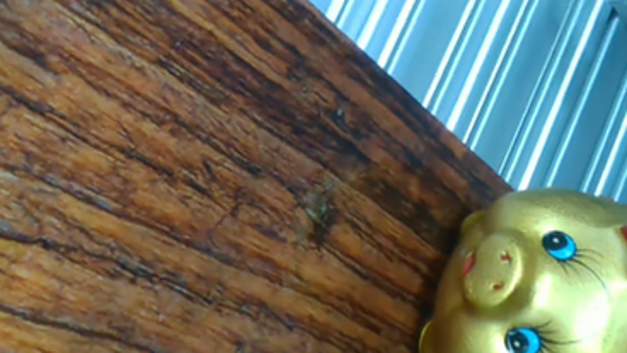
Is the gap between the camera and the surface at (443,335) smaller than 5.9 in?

No.

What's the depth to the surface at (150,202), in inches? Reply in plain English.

Along the camera's viewing axis, the surface at (150,202) is 12 in out.

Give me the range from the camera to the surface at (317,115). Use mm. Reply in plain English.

The z-distance from the camera to the surface at (317,115) is 343 mm.

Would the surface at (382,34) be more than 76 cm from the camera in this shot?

No.

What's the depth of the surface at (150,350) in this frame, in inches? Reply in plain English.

The surface at (150,350) is at a depth of 12 in.

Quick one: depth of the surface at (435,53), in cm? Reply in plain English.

The surface at (435,53) is at a depth of 39 cm.

